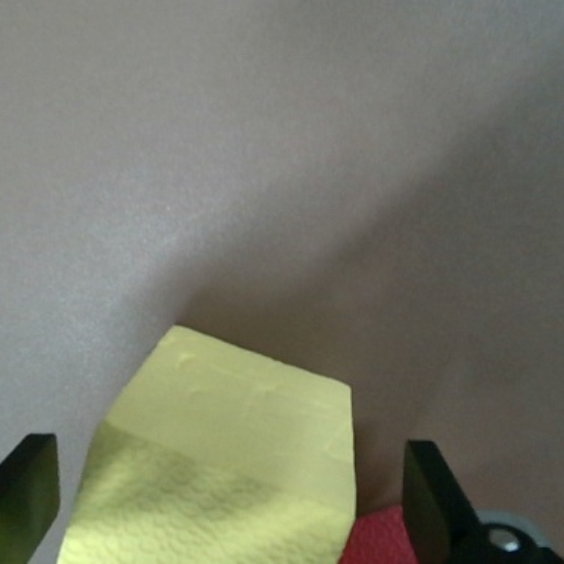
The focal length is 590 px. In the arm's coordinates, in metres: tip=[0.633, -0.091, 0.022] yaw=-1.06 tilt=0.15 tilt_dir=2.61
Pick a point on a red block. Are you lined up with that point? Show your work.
Red block: at (385, 560)
Going straight down, the gripper lands at: (231, 469)
Gap right in the image: about 0.043 m
Gap up in the image: about -0.029 m
Image right, in the arm's axes = (cos(yaw), sin(yaw)) = (cos(-1.06), sin(-1.06)) = (0.489, -0.872)
Image up, in the arm's axes = (-sin(yaw), cos(yaw)) = (0.872, 0.489)
Move = gap right * image right + gap up * image up = 0.043 * (0.489, -0.872) + (-0.029) * (0.872, 0.489) = (-0.004, -0.052) m
Target = tip + move = (0.633, -0.091) + (-0.004, -0.052) = (0.629, -0.143) m
Distance to move = sqrt((-0.004)^2 + (-0.052)^2) = 0.052 m
Lined up (within 0.02 m)? 0.052 >= 0.02, so no
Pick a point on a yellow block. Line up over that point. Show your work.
Yellow block: at (226, 475)
Going straight down, the gripper lands at: (231, 469)
Gap right in the image: about 0.007 m
Gap up in the image: about 0.020 m
Image right, in the arm's axes = (cos(yaw), sin(yaw)) = (cos(-1.06), sin(-1.06)) = (0.489, -0.872)
Image up, in the arm's axes = (-sin(yaw), cos(yaw)) = (0.872, 0.489)
Move = gap right * image right + gap up * image up = 0.007 * (0.489, -0.872) + 0.020 * (0.872, 0.489) = (0.021, 0.004) m
Target = tip + move = (0.633, -0.091) + (0.021, 0.004) = (0.654, -0.087) m
Distance to move = sqrt(0.021^2 + 0.004^2) = 0.021 m
Lined up before moving (within 0.02 m)? 0.021 >= 0.02, so no
